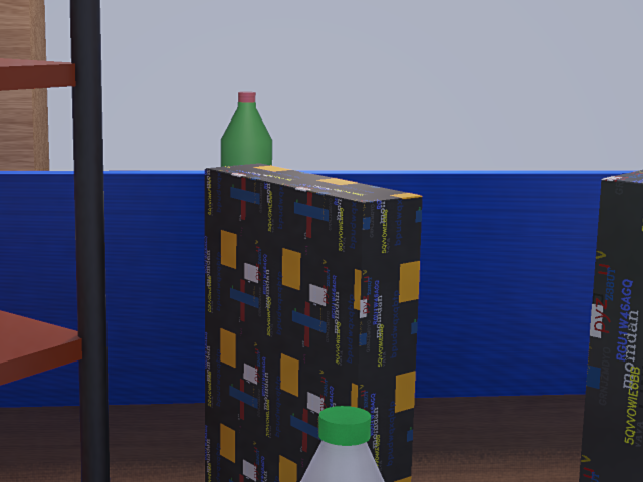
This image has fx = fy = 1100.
- camera range to pixel (x=613, y=322): 725 mm
- pixel (x=514, y=274) range from camera: 1130 mm
- larger camera distance pixel (x=200, y=382) or pixel (x=394, y=455): Pixel (x=200, y=382)
- straight-line distance pixel (x=49, y=181) to pixel (x=200, y=382): 250 mm
- real distance pixel (x=514, y=274) to pixel (x=613, y=322): 406 mm
- lens-to-pixel (x=326, y=397) distance: 747 mm
- pixel (x=49, y=181) depth: 1046 mm
- measured depth of pixel (x=60, y=343): 680 mm
